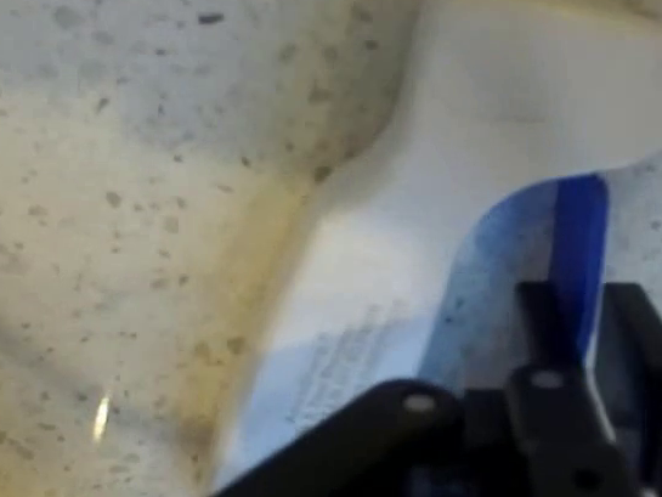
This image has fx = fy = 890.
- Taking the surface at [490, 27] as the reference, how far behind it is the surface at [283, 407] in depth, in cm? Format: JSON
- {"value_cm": 3.0}
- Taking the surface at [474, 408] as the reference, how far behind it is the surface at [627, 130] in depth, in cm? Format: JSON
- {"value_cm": 2.1}
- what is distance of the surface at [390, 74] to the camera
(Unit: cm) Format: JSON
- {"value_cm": 15.1}
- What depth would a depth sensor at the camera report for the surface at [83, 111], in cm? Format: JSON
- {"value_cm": 15.0}
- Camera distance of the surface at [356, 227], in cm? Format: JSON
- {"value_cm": 15.3}
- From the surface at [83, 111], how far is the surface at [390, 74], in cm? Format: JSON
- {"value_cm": 5.1}
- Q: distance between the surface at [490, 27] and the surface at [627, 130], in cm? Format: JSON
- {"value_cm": 3.1}
